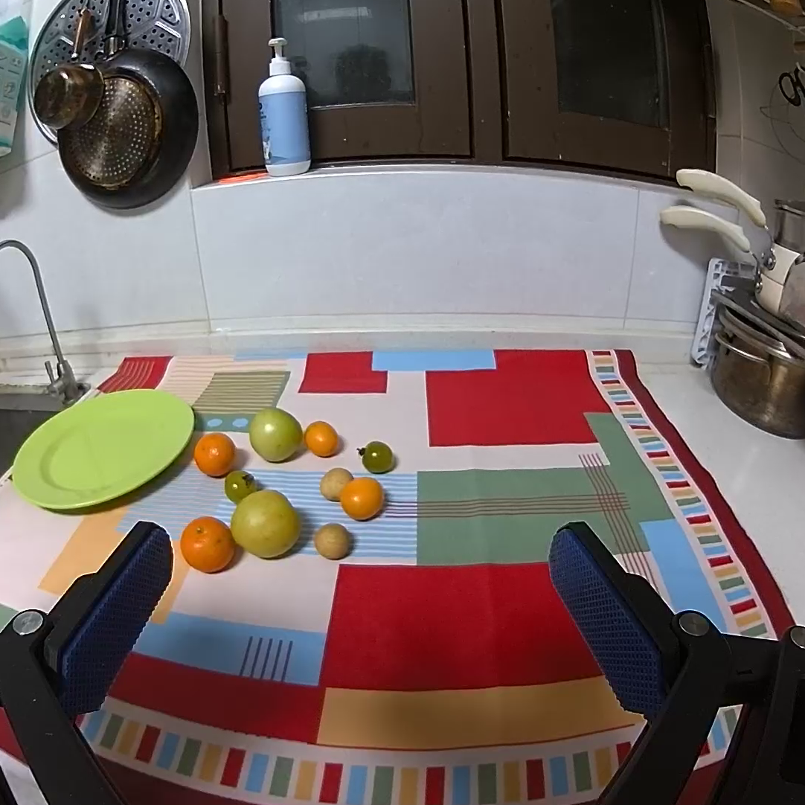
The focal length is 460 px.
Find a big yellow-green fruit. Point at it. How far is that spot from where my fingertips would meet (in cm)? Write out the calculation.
Where the fingertips would meet: pixel (365, 514), depth ~ 12.9 cm
Big yellow-green fruit: pixel (265, 525), depth ~ 30.9 cm
Ahead = object depth - fingertip depth = 30.9 - 12.9 = 18.0 cm
Right of the fingertips ~ -6.8 cm
Down from the fingertips ~ 6.1 cm
Straight-line distance = sqrt(ahead**2 + right**2 + down**2) = sqrt(18.0**2 + (-6.8)**2 + 6.1**2) = 20.2 cm
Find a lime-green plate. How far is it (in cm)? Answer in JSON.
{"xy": [108, 445], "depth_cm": 45.7}
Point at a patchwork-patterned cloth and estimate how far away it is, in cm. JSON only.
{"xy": [419, 687], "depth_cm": 22.8}
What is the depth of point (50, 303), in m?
0.64
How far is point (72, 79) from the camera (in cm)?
38.1
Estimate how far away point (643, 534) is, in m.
0.31
